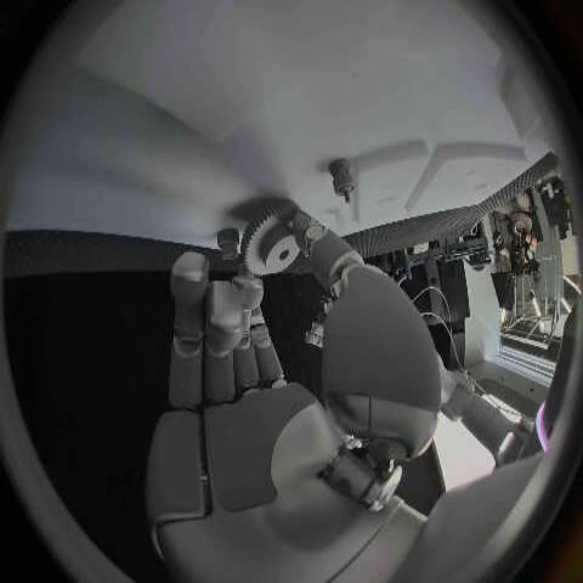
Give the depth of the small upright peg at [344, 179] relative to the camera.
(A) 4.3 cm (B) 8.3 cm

(B) 8.3 cm

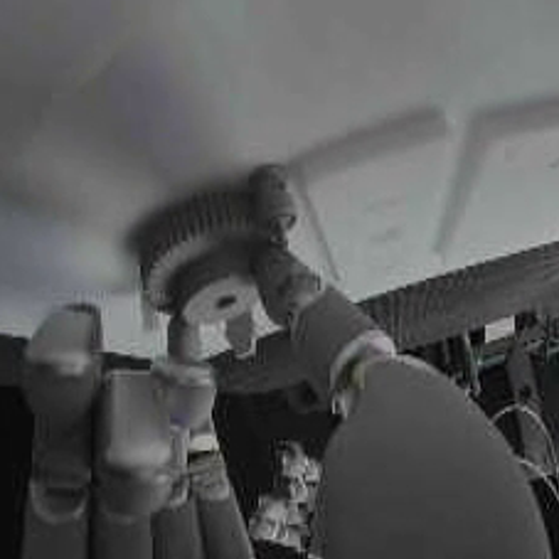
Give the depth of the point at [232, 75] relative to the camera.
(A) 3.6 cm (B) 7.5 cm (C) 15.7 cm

(B) 7.5 cm

